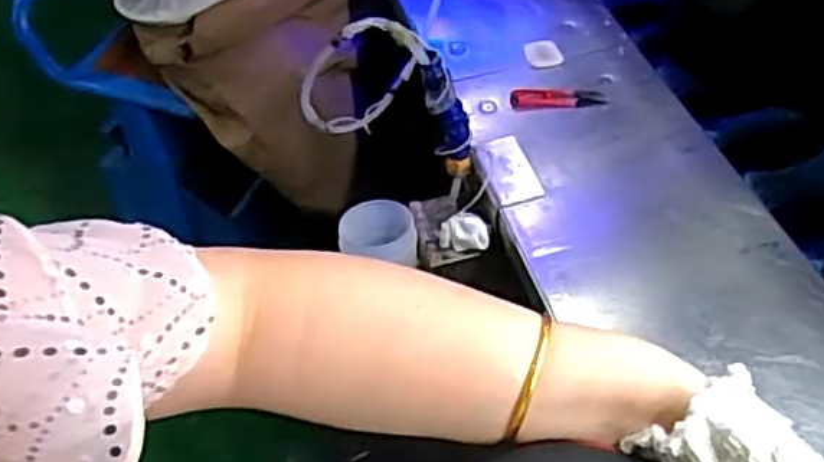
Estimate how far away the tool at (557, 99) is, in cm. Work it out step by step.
Opposite edges: (509, 99), (605, 99)
Real size parallel to the image plane: about 10.4 cm
Apparent size = 605 - 509 = 96 px
Focal length: about 800 px
Distance from the camera = focal length * real size / apparent size = 800 * 10.4 / 96 = 86.7 cm
